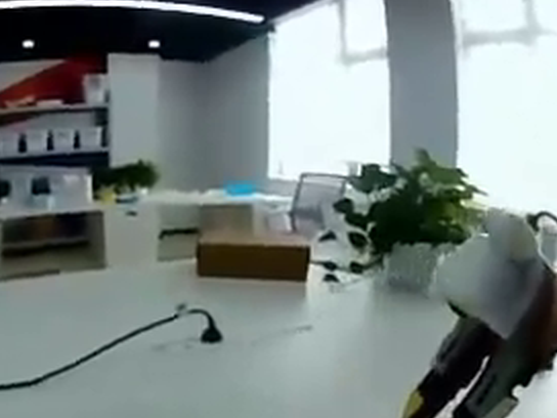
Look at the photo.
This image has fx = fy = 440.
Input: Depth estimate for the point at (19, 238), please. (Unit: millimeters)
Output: 4652 mm
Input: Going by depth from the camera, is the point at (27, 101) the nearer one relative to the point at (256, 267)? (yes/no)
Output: no
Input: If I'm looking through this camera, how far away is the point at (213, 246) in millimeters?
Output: 1143 mm
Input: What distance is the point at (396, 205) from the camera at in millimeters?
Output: 1148 mm
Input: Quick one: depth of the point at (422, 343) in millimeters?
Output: 745 mm
